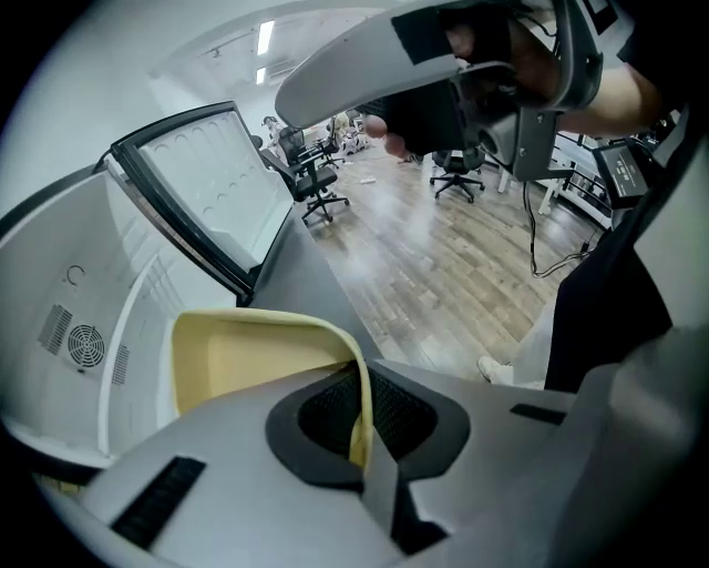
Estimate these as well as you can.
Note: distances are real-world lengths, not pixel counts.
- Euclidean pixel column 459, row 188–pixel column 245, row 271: 2.63m
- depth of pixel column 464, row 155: 1.26m
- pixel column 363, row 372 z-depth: 0.10m
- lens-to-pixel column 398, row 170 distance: 2.61m
